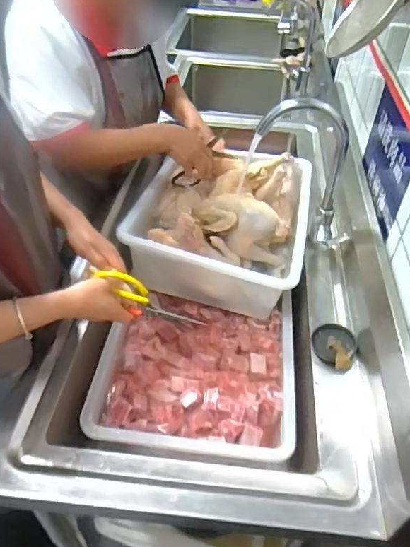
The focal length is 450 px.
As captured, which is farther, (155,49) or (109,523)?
(109,523)

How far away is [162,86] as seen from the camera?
1107 millimetres

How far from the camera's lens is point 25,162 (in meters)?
0.68

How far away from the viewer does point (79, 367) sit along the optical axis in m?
0.79

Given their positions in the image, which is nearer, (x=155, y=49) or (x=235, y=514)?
(x=235, y=514)

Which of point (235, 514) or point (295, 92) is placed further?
point (295, 92)

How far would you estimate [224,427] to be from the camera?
79.4cm

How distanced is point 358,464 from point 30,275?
1.798ft

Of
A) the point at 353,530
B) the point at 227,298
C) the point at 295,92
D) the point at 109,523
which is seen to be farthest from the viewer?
the point at 295,92

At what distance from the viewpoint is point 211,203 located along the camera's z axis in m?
0.94

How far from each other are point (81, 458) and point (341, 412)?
0.40m

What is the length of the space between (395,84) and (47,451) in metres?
0.84

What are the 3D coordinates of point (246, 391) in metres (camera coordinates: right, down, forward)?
(0.080, 0.226, 0.860)

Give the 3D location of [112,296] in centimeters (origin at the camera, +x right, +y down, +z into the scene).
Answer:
(-14.7, 3.6, 71.6)

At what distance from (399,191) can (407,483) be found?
44.6 centimetres

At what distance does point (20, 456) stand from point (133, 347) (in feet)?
1.06

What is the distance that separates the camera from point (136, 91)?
100.8 centimetres

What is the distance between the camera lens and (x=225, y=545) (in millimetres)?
1082

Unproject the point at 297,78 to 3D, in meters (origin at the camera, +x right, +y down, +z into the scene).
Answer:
(0.313, -0.660, 1.499)

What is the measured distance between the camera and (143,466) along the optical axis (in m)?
0.62

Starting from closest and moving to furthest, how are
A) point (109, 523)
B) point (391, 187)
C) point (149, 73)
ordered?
1. point (391, 187)
2. point (149, 73)
3. point (109, 523)

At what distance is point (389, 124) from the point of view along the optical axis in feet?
2.67

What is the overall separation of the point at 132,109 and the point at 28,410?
2.188 ft
